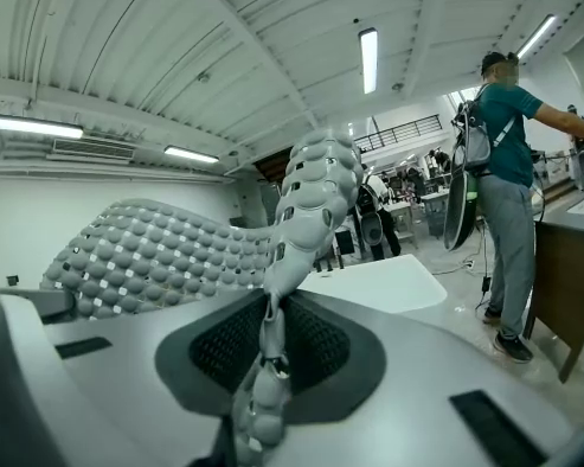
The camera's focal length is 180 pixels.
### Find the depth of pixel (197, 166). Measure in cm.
379.4 cm

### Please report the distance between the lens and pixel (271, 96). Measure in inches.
83.7 in

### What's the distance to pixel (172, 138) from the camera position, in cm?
229.7 cm

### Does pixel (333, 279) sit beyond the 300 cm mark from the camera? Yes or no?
no

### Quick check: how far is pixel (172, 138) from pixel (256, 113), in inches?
59.0 in

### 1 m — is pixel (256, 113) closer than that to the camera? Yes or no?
no

